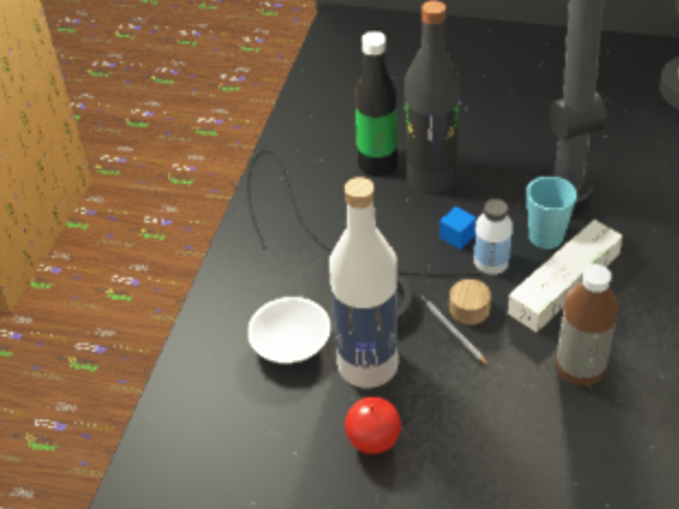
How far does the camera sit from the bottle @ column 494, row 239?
1.33 m
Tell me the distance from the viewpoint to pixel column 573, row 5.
1.23 m
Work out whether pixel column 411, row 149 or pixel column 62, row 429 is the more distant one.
Pixel column 62, row 429
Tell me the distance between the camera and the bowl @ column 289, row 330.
1.32 m
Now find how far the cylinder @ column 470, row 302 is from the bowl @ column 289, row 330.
0.24 m
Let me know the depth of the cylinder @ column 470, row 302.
1.30 m
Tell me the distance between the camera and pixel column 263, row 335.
1.31 m
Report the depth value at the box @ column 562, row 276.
1.32 m
